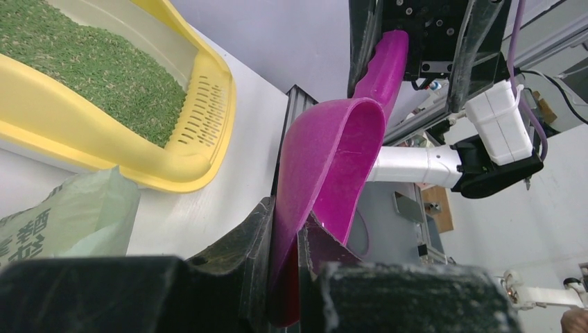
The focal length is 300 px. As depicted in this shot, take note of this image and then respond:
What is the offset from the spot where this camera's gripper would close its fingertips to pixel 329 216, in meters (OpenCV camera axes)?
(0.022, 0.010, 0.023)

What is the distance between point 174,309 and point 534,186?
8.282 ft

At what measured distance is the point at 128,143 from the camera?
1.042ft

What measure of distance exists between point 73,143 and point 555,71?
2.935 ft

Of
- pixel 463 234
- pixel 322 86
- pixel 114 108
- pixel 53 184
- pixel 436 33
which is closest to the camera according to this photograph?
pixel 436 33

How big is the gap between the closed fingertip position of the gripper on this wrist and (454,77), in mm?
132

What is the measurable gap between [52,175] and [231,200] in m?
0.243

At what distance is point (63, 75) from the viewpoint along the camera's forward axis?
38.9 centimetres

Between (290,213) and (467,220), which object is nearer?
(290,213)

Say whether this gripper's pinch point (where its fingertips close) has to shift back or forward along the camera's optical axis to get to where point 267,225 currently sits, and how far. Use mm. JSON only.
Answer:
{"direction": "back", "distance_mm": 42}

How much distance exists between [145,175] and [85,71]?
0.196 m

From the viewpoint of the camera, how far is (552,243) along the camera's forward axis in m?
1.774

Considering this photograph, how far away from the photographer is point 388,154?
1.666 feet

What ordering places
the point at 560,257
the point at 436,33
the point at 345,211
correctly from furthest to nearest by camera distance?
1. the point at 560,257
2. the point at 436,33
3. the point at 345,211

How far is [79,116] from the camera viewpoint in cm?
28.2

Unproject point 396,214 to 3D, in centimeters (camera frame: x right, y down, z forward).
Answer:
(27.8, 12.5, 85.2)

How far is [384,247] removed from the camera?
0.743m

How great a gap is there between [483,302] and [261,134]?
2.020 ft

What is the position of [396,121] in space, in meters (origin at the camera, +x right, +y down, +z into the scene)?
(0.286, -0.140, 0.870)

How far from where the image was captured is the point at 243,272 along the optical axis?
2.62 inches

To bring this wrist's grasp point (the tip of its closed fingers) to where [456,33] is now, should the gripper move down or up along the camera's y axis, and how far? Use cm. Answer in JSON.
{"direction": "up", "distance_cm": 12.2}

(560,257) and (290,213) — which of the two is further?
(560,257)

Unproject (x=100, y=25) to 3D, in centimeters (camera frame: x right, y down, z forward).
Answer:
(-30.6, -22.4, 46.0)

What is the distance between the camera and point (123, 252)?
0.206 meters

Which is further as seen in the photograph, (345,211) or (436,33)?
(436,33)

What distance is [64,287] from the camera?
32mm

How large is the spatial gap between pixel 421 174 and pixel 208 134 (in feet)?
1.151
